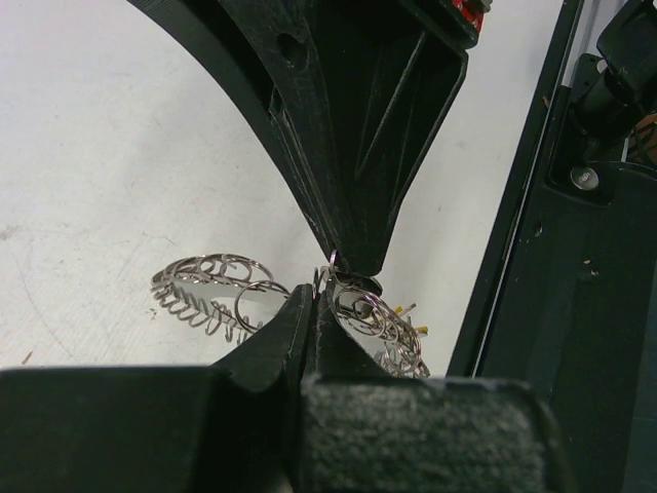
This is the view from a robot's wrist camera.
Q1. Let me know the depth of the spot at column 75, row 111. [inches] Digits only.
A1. 17.5

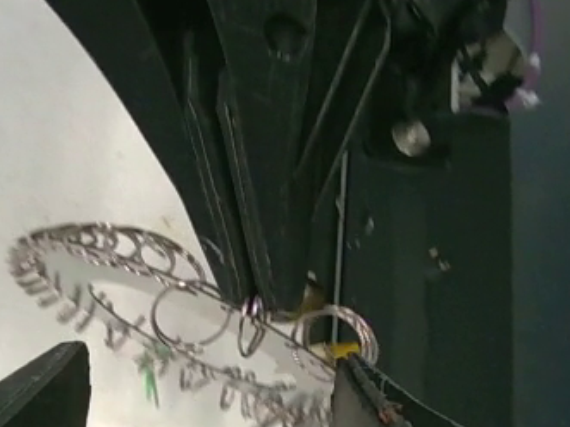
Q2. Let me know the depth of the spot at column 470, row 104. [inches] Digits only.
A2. 23.0

